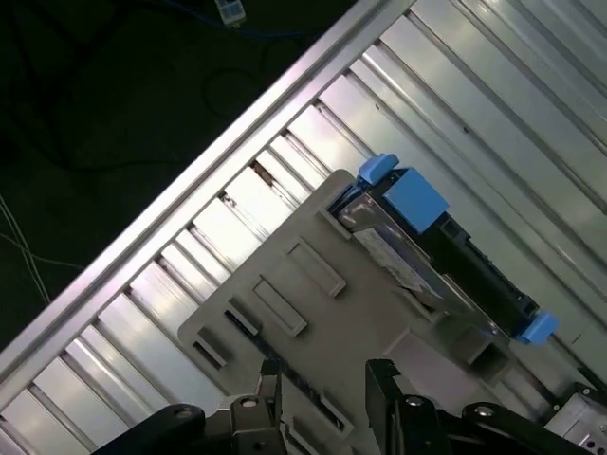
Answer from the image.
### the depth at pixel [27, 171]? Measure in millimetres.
About 1165 mm.

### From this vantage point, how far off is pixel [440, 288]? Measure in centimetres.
I'd say 20.7 cm.

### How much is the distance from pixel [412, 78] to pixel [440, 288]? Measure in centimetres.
Approximately 22.3 cm.

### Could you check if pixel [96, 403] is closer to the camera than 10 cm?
no

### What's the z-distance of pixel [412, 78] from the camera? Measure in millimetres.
The camera is 345 mm from pixel [412, 78].

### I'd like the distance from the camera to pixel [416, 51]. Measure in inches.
Around 13.6 in.

